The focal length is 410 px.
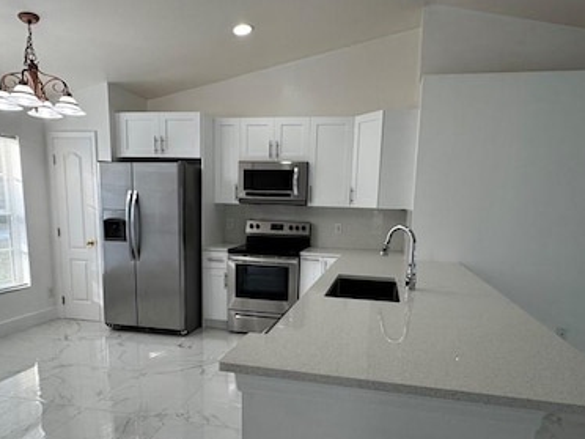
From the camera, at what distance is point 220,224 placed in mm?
4761

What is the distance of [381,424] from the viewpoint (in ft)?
3.75

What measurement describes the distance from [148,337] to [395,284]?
2.75m

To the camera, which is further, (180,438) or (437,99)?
(437,99)

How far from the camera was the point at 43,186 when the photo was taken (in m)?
4.52

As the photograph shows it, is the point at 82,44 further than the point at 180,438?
Yes

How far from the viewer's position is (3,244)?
13.6 ft

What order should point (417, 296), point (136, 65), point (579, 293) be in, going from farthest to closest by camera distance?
point (136, 65) → point (579, 293) → point (417, 296)

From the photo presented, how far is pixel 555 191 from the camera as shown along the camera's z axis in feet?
10.7

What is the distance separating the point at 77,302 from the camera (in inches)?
181

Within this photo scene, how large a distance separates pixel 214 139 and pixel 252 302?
1735 millimetres

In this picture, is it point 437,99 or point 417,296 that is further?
point 437,99

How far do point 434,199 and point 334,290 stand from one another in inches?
56.3

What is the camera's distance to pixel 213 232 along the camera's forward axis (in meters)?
4.56

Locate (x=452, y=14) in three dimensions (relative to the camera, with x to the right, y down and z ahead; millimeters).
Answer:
(1297, -1617, 3585)

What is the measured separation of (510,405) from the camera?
0.97m

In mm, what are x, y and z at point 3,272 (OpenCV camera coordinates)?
(-2867, 561, 4145)

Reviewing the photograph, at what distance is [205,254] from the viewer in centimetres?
436

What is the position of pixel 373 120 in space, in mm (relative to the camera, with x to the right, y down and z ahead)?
(753, -879, 3970)

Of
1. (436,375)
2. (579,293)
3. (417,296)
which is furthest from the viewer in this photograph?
(579,293)

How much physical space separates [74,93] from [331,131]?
2625 mm

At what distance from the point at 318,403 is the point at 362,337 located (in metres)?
0.31

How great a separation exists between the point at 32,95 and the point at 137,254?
2027mm
